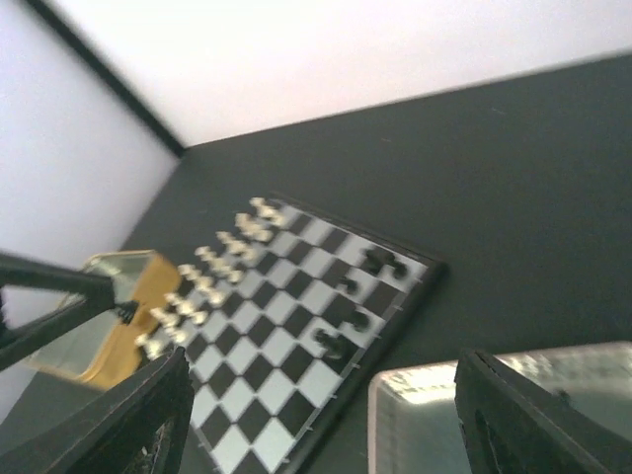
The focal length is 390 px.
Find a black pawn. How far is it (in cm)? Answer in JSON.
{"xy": [332, 345], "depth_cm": 33.6}
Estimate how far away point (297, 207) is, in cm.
50.4
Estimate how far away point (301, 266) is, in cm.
43.5
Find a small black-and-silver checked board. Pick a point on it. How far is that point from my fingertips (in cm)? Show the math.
Where the fingertips would meet: pixel (323, 372), depth ≈ 9.6 cm
Small black-and-silver checked board: pixel (269, 390), depth ≈ 36.0 cm
Forward = object depth - fingertip depth = 36.0 - 9.6 = 26.4 cm
Right of the fingertips ≈ -4.3 cm
Down from the fingertips ≈ 10.9 cm
Total distance = sqrt(forward^2 + right^2 + down^2) = sqrt(26.4^2 + (-4.3)^2 + 10.9^2) = 28.9 cm
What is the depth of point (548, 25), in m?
0.438
